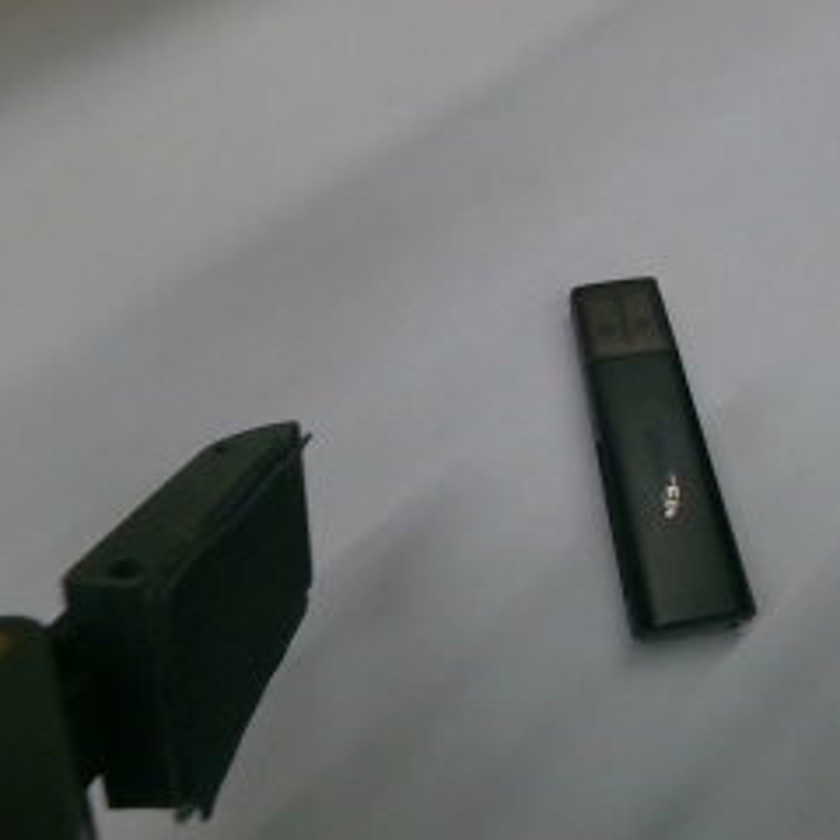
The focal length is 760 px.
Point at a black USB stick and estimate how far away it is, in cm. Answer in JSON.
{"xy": [687, 589], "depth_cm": 11.2}
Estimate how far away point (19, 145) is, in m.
0.158
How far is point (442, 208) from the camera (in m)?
0.151
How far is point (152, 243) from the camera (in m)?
0.147
